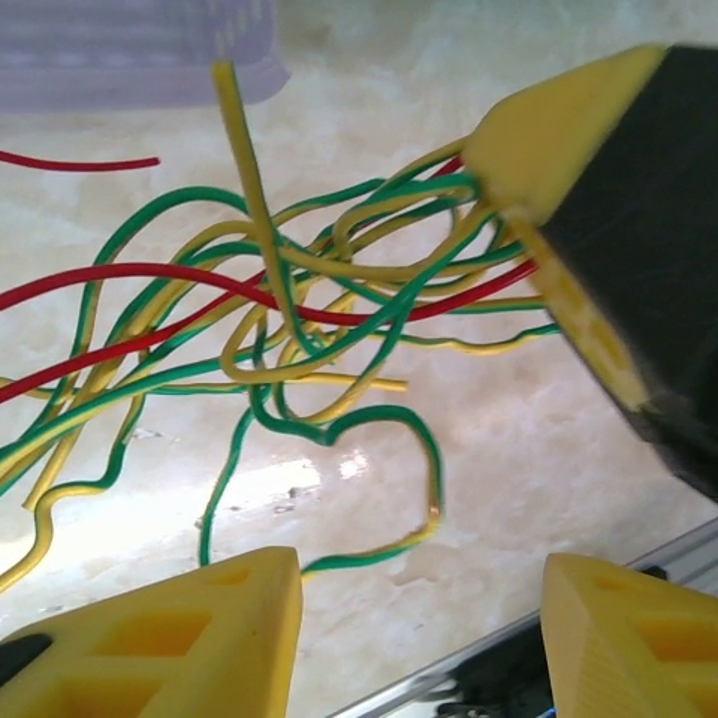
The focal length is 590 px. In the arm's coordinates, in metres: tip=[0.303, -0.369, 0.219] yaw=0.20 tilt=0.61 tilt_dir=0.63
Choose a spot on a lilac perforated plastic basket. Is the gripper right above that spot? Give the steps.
Lilac perforated plastic basket: pixel (24, 56)
Where the gripper would land: (179, 360)
Error right in the picture ≈ -0.045 m
Error up in the picture ≈ 0.117 m
Picture right, in the arm's axes = (cos(yaw), sin(yaw)) = (cos(0.20), sin(0.20)) = (0.980, 0.199)
Picture up, in the arm's axes = (-sin(yaw), cos(yaw)) = (-0.199, 0.980)
Move = error right * picture right + error up * picture up = -0.045 * (0.980, 0.199) + 0.117 * (-0.199, 0.980) = (-0.067, 0.106) m
Goal = tip + move = (0.303, -0.369) + (-0.067, 0.106) = (0.236, -0.263) m
Distance to move = sqrt((-0.067)^2 + 0.106^2) = 0.125 m
Lined up (within 0.02 m)? 0.125 >= 0.02, so no
